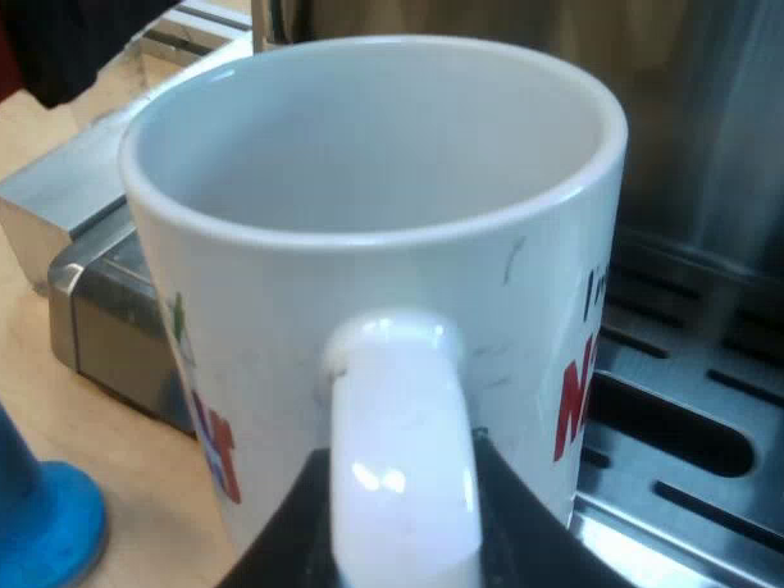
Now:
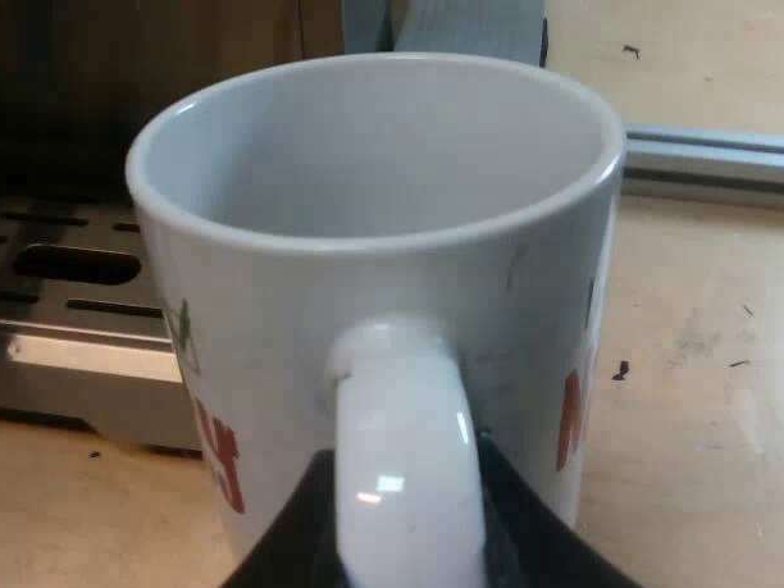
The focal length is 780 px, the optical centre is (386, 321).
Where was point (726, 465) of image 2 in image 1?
out of view
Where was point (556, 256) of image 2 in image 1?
moved
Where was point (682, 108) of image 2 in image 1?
out of view
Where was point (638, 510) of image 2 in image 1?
out of view
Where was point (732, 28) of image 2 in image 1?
out of view
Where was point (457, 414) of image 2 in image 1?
moved
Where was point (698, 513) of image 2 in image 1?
out of view
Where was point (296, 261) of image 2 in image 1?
moved
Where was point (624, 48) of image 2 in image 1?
out of view
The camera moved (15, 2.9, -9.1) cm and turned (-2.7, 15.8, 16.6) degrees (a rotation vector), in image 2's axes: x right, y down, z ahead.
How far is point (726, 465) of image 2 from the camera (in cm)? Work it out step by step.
In image 1: out of view, so can't triangulate
Depth: about 33.7 cm
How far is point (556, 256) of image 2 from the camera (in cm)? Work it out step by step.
In image 1: it moved, so can't triangulate
Depth: about 11.4 cm
